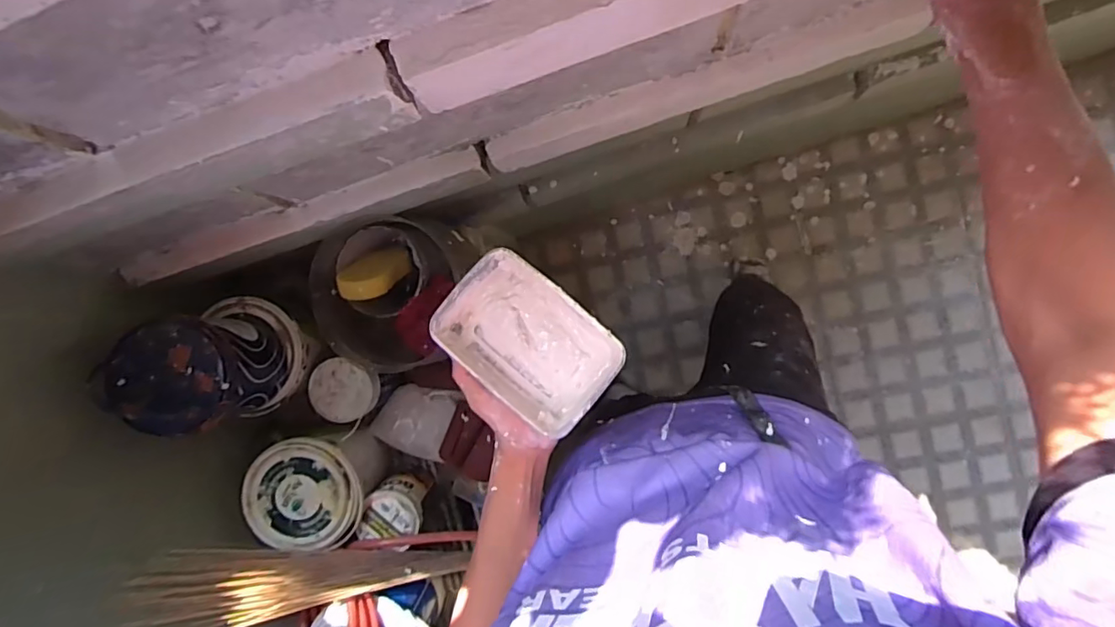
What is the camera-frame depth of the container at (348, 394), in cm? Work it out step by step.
Edge pixels: (307, 390), (380, 390)
Real size across the line of sight ~ 11.9 cm
Size in the image = 380 - 307 = 73 px
Focal length ~ 550 px
Distance = focal length * real size / size in the image = 550 * 11.9 / 73 = 89.7 cm
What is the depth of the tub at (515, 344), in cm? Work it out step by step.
Edge pixels: (457, 283), (596, 401)
Real size across the line of sight ~ 17.8 cm
Size in the image = sqrt((596 - 457)**2 + (401 - 283)**2) = 182 px
Distance = focal length * real size / size in the image = 550 * 17.8 / 182 = 53.8 cm
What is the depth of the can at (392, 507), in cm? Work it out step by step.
Edge pixels: (360, 521), (422, 521)
Real size across the line of sight ~ 10.7 cm
Size in the image = 422 - 360 = 62 px
Distance = focal length * real size / size in the image = 550 * 10.7 / 62 = 94.9 cm
